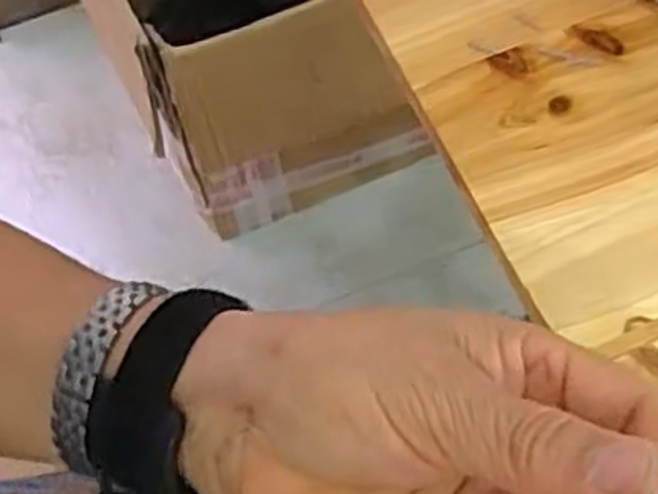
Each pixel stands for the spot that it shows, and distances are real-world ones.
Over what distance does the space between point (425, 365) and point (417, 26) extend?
21.8cm

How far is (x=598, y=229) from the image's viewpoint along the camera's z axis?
359 millimetres

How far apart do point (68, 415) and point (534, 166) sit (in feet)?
0.66

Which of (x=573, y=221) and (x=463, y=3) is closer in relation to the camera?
(x=573, y=221)

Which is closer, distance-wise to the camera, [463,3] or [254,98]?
[463,3]

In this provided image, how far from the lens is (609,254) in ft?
1.16

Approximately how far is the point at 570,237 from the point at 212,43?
0.63 metres

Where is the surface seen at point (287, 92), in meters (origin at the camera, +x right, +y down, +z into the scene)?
(-0.043, -0.166, 0.999)

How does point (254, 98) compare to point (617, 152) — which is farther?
point (254, 98)

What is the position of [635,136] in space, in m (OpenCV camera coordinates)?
(0.125, -0.045, 0.377)

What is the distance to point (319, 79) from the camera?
0.99 meters

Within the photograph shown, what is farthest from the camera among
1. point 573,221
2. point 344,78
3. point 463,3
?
point 344,78

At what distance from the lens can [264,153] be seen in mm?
1069

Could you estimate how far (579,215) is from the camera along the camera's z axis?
14.28 inches

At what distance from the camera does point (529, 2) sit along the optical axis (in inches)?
16.33

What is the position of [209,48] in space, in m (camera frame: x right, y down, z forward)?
(-0.118, -0.198, 0.926)

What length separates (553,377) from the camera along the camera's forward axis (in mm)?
244

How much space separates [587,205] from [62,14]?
1.25 m

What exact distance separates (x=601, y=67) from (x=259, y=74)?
0.61 meters

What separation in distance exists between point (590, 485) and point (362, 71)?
81.9 centimetres

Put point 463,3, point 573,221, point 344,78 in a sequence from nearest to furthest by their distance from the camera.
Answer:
point 573,221, point 463,3, point 344,78

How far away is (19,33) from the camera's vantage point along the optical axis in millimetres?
1440

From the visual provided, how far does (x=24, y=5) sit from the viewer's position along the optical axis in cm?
145.0
